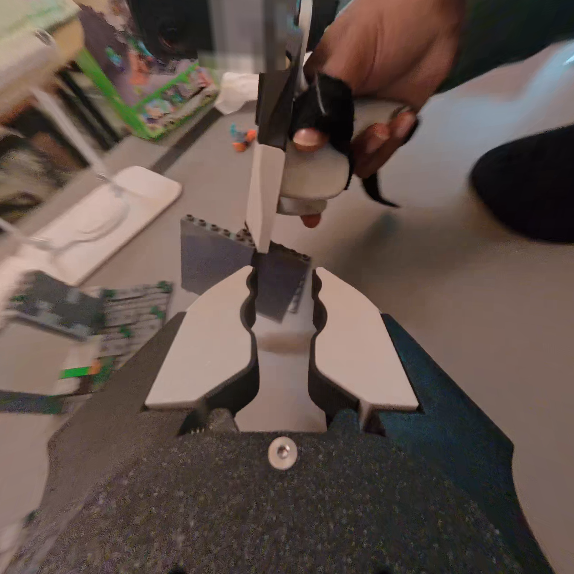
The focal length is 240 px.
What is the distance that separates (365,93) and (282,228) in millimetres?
153

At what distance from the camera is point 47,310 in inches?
8.54

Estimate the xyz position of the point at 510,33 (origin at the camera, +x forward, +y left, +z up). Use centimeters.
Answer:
(13.8, -12.8, 14.6)

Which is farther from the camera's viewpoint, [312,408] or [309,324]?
[309,324]

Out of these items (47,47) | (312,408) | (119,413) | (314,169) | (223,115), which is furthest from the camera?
(223,115)

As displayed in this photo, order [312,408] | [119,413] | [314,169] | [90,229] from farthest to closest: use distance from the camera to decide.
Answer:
[90,229]
[312,408]
[314,169]
[119,413]

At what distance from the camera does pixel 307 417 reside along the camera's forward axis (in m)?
0.18

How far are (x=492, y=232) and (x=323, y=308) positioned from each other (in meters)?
0.22

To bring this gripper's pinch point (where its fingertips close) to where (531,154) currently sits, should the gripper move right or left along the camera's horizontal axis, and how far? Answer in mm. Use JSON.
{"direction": "right", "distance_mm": 237}

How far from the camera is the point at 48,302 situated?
21.9 centimetres

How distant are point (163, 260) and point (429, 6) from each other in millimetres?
305

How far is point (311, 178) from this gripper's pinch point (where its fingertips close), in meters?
0.06

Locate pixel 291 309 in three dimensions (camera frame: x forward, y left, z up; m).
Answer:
(0.226, -0.004, -0.021)

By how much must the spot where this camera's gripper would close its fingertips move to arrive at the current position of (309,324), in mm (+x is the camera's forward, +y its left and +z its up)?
(73, -22, -43)

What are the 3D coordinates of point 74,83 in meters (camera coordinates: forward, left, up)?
(1.095, 0.967, 0.925)

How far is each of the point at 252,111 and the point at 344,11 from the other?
0.36 metres

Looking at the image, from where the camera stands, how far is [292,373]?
0.652ft

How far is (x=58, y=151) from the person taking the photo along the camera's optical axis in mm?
1932

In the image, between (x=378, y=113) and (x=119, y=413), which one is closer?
(x=119, y=413)

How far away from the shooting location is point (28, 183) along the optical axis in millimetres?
2163

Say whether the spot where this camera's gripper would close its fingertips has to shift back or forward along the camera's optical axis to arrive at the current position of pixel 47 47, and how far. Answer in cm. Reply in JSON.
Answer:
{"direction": "forward", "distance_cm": 10.6}

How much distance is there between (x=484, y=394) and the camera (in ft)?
0.54

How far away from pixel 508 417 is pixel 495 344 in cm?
4.8

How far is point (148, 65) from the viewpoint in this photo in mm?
410

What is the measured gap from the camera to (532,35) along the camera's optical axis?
140 mm

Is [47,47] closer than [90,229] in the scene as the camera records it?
Yes

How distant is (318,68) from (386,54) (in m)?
0.04
